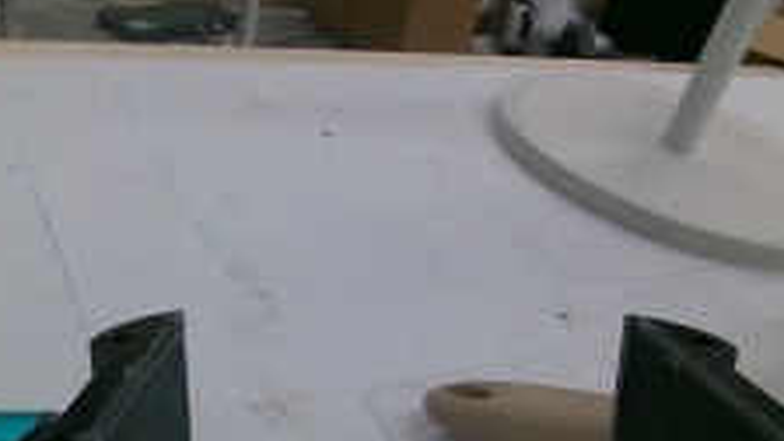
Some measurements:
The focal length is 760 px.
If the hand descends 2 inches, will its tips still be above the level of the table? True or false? true
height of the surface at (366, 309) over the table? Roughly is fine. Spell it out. zero inches
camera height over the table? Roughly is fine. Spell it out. six inches
